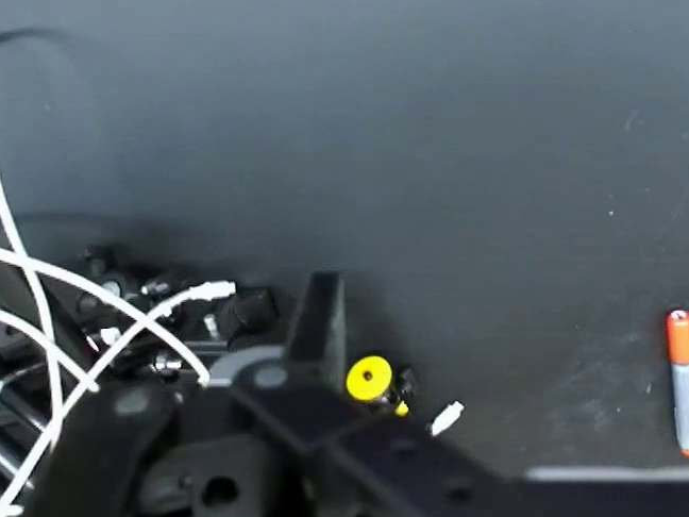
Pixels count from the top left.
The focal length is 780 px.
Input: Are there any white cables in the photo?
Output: Yes, there are white cables on the left side.
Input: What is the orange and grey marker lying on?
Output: The marker is lying on the dark surface.
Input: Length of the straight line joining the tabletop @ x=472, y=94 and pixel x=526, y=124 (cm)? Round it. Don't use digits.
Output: Four centimetres
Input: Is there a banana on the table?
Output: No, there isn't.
